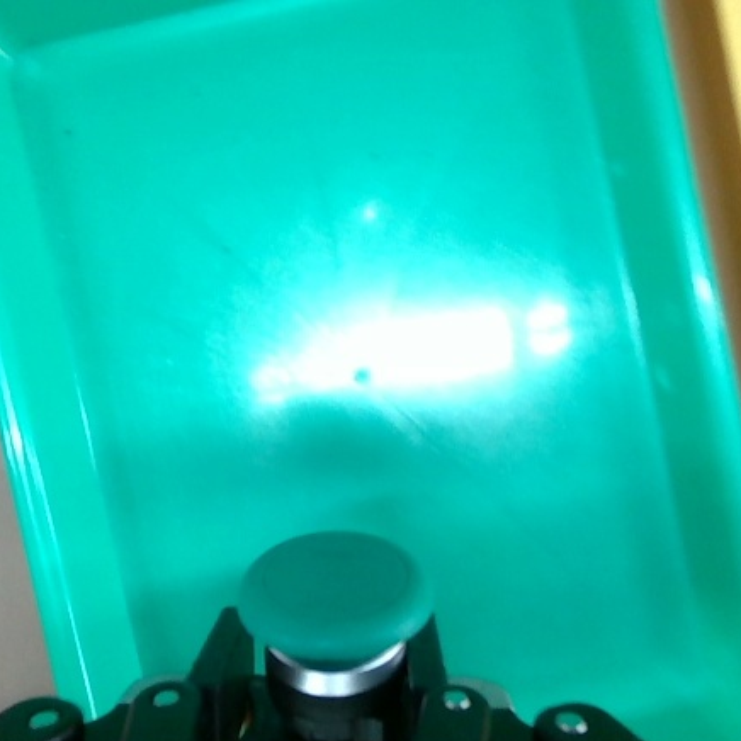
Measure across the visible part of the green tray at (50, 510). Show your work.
Real size ≈ 25.4 cm
Edges: (6, 460), (723, 313)
Apparent size = √((723 − 6)² + (460 − 313)²) = 732 px
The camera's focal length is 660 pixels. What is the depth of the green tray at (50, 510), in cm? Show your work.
Distance from the camera = focal length × real size ÷ apparent size = 660 × 25.4 ÷ 732 = 22.9 cm
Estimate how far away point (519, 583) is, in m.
0.249
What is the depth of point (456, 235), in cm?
24.8
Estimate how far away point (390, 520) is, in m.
0.250
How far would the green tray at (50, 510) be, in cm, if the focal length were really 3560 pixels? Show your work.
Distance from the camera = focal length × real size ÷ apparent size = 3560 × 25.4 ÷ 732 = 123.5 cm
